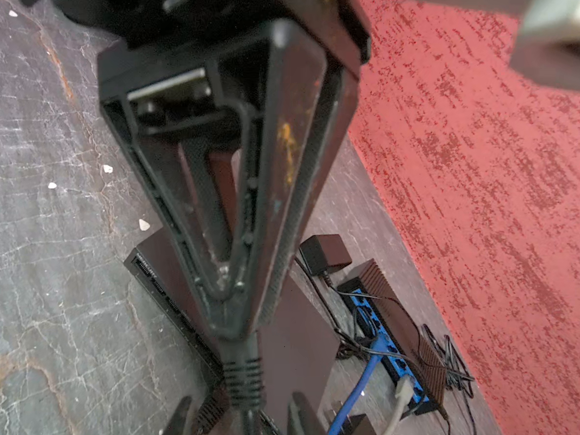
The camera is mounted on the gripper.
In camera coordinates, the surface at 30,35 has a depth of 23.6 centimetres.
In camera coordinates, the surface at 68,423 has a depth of 14.2 centimetres.
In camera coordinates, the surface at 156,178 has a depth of 9.6 centimetres.
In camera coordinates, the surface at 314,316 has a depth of 28.1 centimetres.
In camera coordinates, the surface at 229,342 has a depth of 10.0 centimetres.
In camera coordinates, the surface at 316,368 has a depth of 25.3 centimetres.
